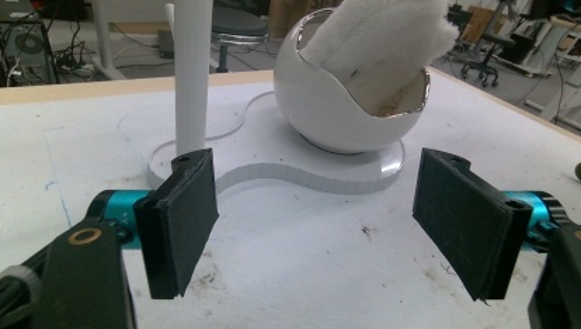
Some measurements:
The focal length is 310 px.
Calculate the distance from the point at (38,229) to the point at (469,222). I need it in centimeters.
21.4 cm

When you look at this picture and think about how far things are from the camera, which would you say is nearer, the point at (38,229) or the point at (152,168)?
The point at (38,229)

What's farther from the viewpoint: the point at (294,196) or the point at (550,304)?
The point at (294,196)

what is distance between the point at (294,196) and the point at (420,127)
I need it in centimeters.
24.4 cm

